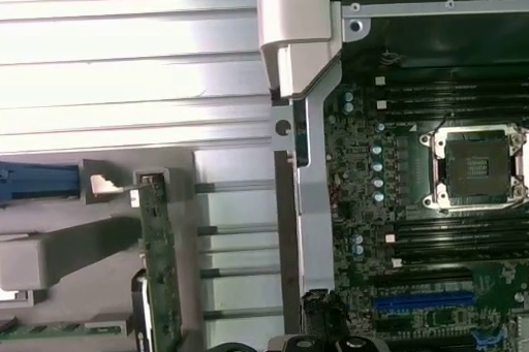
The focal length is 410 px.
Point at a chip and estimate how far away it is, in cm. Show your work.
Location: (477, 163)
Opposite edges: (447, 168), (510, 166)
Size in the image = √((510 − 447)² + (168 − 166)²) = 63 px
True size ≈ 5.8 cm
Distance = focal length × true size ÷ size in the image = 410 × 5.8 ÷ 63 = 37.7 cm
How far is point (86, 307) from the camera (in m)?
0.372
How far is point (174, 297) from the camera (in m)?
0.348
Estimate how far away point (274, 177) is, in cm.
37.9
